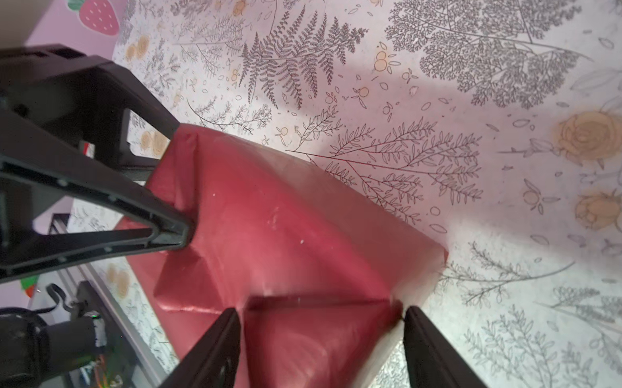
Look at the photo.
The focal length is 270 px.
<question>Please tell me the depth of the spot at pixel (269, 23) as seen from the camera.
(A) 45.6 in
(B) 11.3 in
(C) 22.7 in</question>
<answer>(B)</answer>
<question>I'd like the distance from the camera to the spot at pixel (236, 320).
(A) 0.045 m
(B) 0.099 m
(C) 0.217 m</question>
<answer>(B)</answer>
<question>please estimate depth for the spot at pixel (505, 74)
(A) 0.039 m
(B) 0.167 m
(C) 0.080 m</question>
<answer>(B)</answer>
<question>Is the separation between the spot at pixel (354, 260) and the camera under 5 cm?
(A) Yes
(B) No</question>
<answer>(B)</answer>
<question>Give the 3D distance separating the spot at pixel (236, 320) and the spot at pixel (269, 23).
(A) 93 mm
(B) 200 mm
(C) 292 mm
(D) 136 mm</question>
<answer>(C)</answer>
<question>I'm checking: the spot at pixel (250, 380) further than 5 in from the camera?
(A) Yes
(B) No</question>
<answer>(B)</answer>
